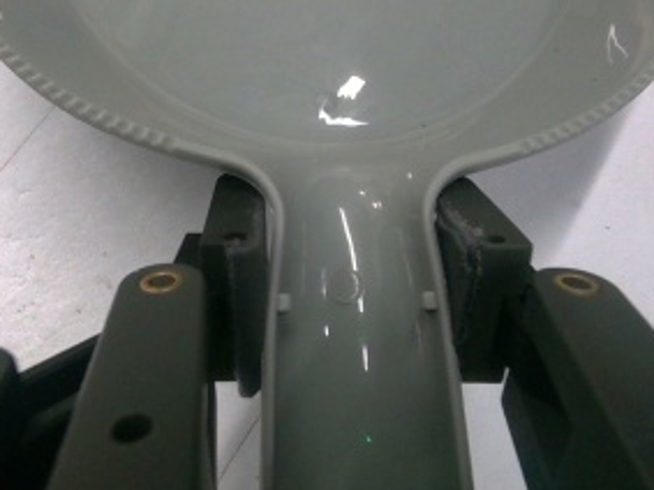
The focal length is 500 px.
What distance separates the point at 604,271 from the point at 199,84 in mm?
112

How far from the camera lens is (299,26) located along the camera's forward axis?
13.0 cm

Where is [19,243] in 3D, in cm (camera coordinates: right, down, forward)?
(-7.8, 0.0, 12.3)

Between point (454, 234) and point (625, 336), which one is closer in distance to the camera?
point (625, 336)

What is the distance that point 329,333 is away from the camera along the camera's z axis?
0.086 meters

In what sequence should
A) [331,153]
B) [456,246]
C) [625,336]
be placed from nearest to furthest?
[625,336] → [456,246] → [331,153]

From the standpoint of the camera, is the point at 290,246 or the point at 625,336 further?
the point at 290,246

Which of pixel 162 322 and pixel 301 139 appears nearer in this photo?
pixel 162 322

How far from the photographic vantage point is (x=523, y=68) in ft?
0.424

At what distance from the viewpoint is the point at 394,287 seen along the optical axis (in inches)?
3.53

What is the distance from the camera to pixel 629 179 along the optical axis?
13.7 centimetres

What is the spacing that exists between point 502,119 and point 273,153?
0.168 feet

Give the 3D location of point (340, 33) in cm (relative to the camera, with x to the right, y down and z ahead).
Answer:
(0.3, -5.4, 13.0)

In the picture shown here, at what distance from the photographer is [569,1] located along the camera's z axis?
135mm

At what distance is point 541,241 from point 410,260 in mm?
56

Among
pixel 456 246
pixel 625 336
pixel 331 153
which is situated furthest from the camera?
pixel 331 153

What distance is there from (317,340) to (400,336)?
0.014 meters

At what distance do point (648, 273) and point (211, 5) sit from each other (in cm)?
13.3

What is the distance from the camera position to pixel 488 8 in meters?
0.136

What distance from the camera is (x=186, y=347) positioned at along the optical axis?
0.064 m

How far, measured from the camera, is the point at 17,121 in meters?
0.130

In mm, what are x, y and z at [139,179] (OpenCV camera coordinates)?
(-49, -17, 128)

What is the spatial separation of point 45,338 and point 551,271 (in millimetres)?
112
